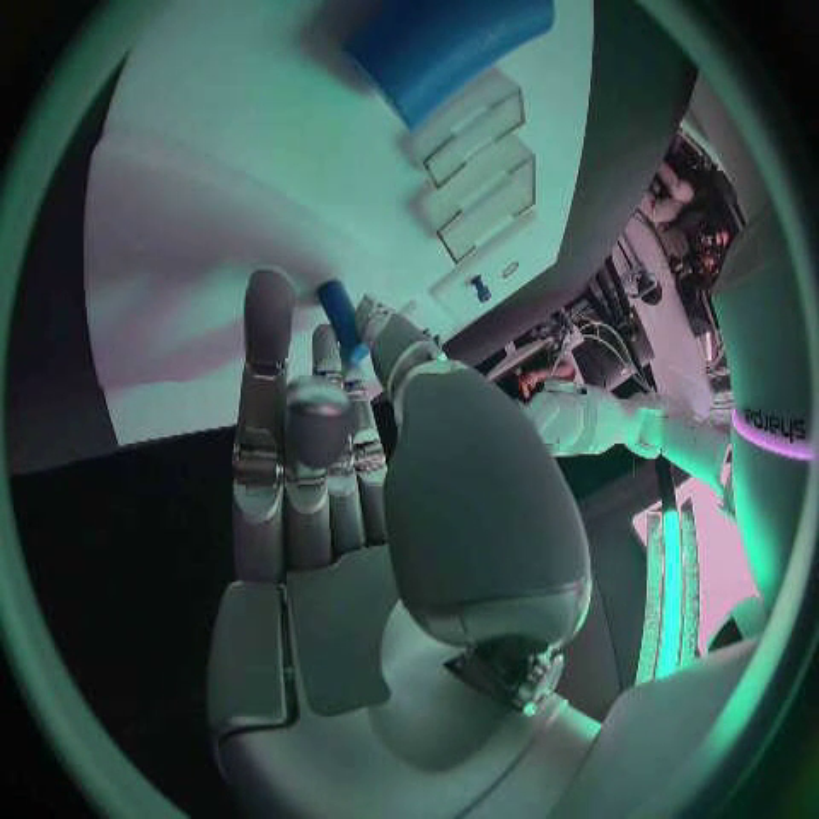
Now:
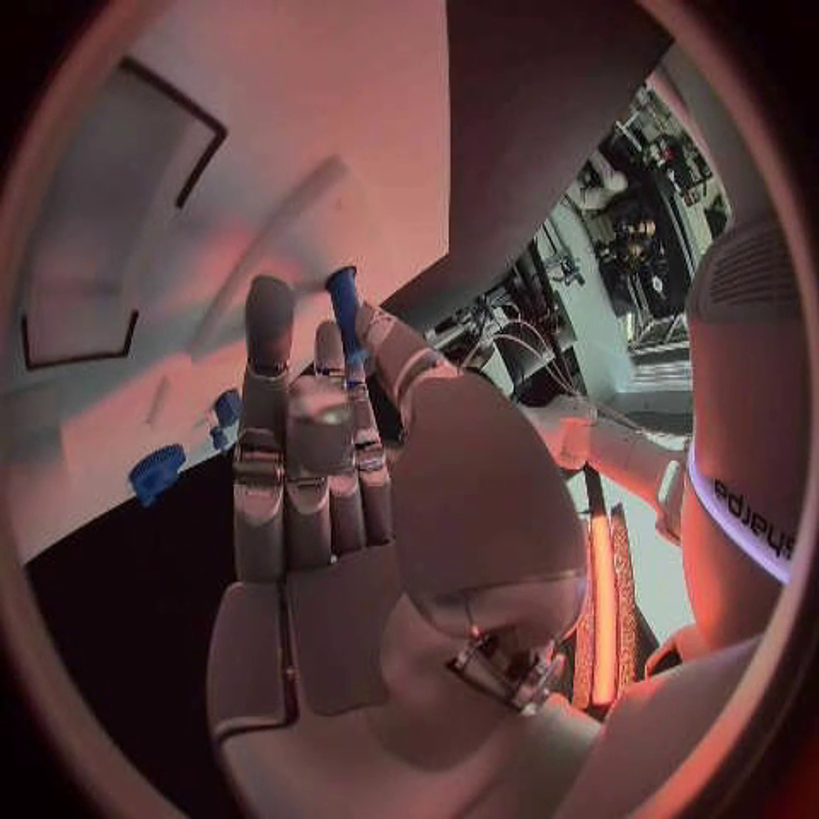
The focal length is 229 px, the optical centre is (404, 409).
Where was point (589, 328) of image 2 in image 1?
[667, 347]
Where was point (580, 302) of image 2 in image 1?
[657, 320]
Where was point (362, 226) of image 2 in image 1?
[529, 243]
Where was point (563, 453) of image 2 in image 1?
[641, 441]
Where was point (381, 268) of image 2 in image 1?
[523, 269]
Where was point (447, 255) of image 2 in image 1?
[554, 266]
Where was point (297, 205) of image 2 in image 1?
[517, 228]
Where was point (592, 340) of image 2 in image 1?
[670, 361]
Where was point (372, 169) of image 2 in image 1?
[542, 218]
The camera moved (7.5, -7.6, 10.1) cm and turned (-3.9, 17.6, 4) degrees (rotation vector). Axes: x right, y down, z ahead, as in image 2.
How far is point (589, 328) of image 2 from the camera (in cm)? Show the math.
Match in image 1: (667, 347)
Lens distortion: too large to triangulate
Depth by eye ≈ 230.3 cm
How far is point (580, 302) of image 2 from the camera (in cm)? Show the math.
Match in image 1: (657, 320)
Lens distortion: too large to triangulate
Depth by eye ≈ 224.3 cm
